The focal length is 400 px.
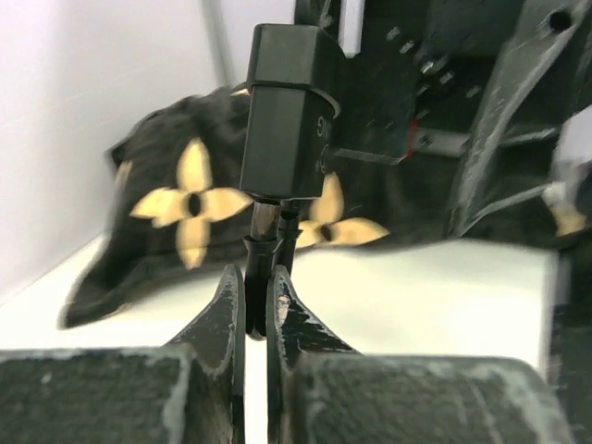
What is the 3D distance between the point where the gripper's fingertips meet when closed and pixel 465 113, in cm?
12.9

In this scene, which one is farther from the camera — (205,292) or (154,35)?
(154,35)

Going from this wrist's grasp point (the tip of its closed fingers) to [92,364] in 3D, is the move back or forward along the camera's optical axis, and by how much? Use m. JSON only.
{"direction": "back", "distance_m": 0.115}

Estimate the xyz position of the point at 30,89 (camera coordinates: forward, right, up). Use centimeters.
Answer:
(60.0, -42.3, 21.2)

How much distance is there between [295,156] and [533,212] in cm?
55.3

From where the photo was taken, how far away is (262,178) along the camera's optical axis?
117 mm

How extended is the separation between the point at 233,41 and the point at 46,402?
3.315 ft

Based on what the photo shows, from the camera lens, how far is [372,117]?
20.5 cm

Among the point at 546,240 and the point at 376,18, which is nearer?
the point at 376,18

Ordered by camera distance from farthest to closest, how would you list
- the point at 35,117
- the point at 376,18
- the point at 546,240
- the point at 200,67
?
the point at 200,67, the point at 35,117, the point at 546,240, the point at 376,18

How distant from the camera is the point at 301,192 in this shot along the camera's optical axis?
0.122 metres

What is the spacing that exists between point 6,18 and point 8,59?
0.185ft

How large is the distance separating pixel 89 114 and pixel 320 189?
27.89 inches

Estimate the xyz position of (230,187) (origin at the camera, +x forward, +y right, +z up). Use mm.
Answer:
(548, -91, 48)

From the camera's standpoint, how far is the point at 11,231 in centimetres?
61.3

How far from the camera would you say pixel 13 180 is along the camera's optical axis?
602mm

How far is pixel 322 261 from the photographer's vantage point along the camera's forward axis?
0.602 m

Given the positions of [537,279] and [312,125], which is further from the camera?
[537,279]

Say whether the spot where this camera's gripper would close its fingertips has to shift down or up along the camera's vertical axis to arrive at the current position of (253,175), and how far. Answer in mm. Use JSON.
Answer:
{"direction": "up", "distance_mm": 33}

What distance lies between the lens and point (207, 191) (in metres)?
0.542

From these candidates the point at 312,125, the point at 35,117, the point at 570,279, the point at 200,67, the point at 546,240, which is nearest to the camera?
the point at 312,125

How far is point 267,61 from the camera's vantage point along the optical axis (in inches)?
4.44

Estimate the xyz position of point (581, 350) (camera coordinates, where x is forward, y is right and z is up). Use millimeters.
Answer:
(443, 300, -135)

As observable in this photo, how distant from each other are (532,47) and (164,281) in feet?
1.838

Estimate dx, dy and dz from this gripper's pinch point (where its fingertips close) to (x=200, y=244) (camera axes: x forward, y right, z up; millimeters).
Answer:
(407, -122, -13)

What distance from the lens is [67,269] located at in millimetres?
653

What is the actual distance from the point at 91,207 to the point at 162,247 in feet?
0.954
